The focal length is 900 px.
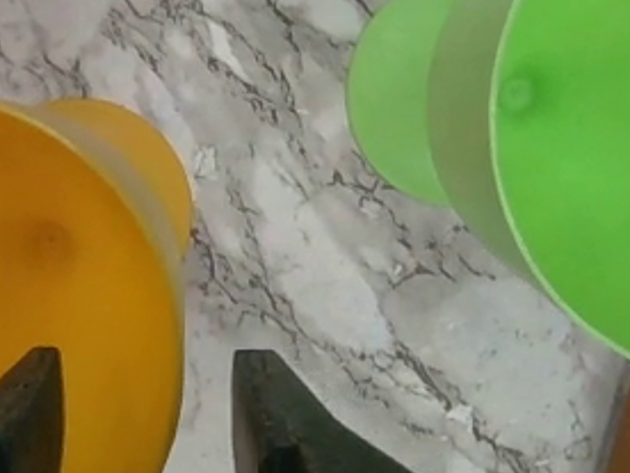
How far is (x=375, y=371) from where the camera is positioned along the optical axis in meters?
0.312

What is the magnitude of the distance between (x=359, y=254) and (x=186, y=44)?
0.089 metres

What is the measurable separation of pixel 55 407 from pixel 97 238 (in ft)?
0.316

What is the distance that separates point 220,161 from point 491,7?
0.162 meters

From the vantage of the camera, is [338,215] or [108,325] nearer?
[108,325]

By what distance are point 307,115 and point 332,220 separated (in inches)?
1.40

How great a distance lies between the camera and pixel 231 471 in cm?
31.3

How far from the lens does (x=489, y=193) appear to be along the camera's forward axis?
140mm

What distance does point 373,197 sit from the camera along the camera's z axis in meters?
0.301

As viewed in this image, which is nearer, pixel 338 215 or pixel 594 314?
pixel 594 314

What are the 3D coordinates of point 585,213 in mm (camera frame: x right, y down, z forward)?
(61, -5, 217)

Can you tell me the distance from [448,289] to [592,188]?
0.093 metres

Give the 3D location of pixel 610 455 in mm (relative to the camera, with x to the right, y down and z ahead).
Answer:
(101, 76, 325)

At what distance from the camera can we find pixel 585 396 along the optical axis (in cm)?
32.1

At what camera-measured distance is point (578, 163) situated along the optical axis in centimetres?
23.4

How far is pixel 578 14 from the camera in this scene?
0.221m

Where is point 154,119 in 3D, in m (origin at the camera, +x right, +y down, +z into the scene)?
(-0.052, -0.038, 0.289)

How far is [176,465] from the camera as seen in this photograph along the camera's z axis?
310 mm

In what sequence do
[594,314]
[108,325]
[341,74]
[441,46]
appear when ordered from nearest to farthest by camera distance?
[594,314]
[441,46]
[108,325]
[341,74]

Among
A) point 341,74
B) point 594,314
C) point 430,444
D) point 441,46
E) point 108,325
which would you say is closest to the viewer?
point 594,314

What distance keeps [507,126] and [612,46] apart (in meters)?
0.036

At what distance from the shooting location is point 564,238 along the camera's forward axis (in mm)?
202

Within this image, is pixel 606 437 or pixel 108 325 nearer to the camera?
pixel 108 325
